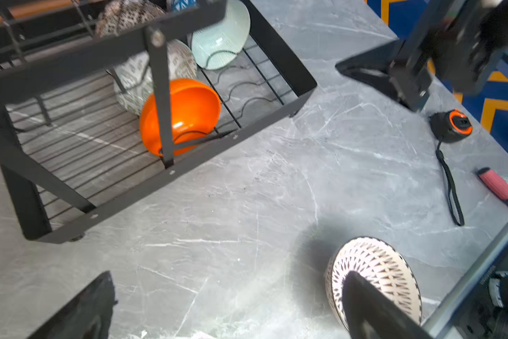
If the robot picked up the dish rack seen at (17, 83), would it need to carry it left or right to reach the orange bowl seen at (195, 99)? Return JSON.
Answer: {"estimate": "right"}
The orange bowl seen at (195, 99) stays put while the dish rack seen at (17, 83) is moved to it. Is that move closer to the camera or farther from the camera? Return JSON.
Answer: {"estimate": "farther"}
